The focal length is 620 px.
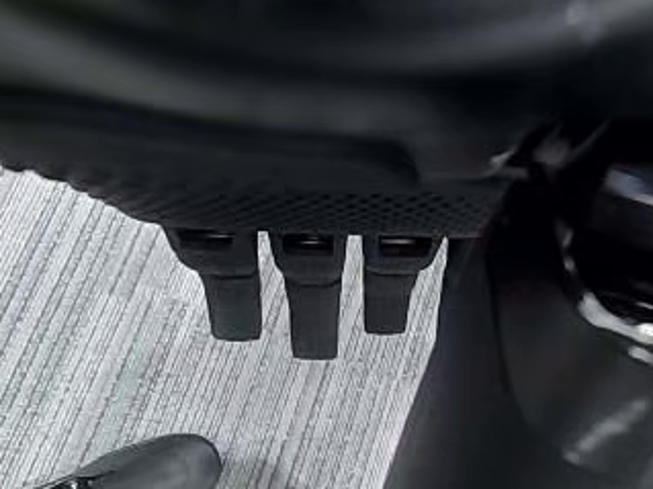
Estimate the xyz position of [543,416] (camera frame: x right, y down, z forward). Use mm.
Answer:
(21, 16, 57)

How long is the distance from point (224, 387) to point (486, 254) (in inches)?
22.33

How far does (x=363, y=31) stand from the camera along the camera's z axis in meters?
0.055

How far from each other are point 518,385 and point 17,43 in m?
0.053

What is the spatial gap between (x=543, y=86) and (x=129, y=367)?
58.6cm

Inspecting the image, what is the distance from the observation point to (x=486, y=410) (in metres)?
0.061

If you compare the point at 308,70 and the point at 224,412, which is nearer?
the point at 308,70

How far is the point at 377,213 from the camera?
8.7 centimetres

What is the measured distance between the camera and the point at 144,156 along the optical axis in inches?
2.72

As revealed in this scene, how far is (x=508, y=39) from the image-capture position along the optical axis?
0.174 feet

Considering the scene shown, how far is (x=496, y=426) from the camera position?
0.060 metres

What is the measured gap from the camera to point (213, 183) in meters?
0.077

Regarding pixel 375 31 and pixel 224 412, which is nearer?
pixel 375 31

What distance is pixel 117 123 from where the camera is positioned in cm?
6.4

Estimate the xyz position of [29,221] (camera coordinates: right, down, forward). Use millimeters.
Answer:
(-271, -16, 615)

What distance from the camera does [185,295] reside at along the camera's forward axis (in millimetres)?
626

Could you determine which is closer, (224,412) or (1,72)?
(1,72)

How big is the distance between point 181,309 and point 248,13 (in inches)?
23.08

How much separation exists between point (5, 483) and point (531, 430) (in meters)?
0.592

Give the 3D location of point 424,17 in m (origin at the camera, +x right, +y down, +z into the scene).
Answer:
(0.008, -0.018, 0.053)

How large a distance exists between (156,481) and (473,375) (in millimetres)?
505
